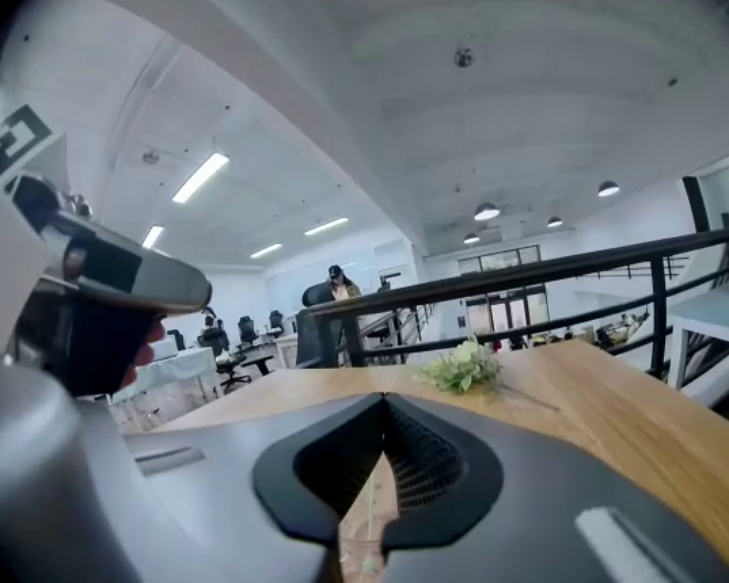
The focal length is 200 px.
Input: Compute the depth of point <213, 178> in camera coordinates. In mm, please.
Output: Approx. 3341 mm.
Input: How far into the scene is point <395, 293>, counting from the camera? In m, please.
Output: Approx. 0.811 m.
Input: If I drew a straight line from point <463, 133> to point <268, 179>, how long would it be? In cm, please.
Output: Approx. 401.2 cm.
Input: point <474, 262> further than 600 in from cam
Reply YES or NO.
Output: NO.
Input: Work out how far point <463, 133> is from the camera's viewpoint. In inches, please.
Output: Approx. 122.5 in.
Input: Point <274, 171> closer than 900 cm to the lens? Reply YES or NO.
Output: YES.
